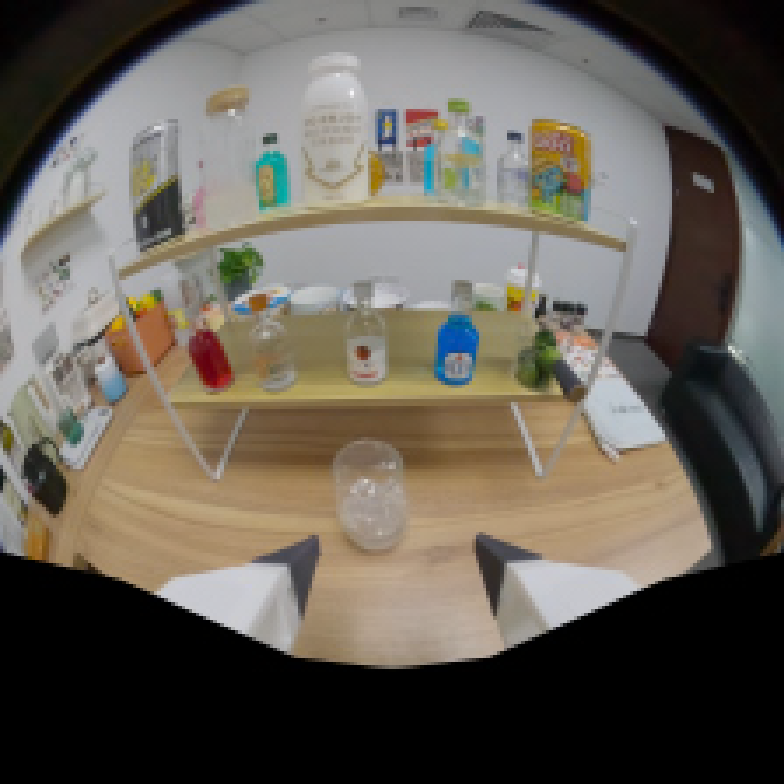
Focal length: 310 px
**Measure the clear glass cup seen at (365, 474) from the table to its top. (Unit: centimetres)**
~13.2 centimetres.

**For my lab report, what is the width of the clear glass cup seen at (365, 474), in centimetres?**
~5.2 centimetres.

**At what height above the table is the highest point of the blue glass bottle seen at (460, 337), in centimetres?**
~24.8 centimetres.

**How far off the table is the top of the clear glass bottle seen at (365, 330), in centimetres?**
~22.8 centimetres.

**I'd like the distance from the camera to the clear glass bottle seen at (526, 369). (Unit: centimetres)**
~28.2 centimetres.

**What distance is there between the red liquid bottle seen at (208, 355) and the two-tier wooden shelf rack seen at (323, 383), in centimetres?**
~12.5 centimetres.

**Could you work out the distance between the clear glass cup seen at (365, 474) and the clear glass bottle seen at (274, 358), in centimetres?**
~14.7 centimetres.

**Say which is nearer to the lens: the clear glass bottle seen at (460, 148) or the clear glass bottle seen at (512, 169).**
The clear glass bottle seen at (460, 148).

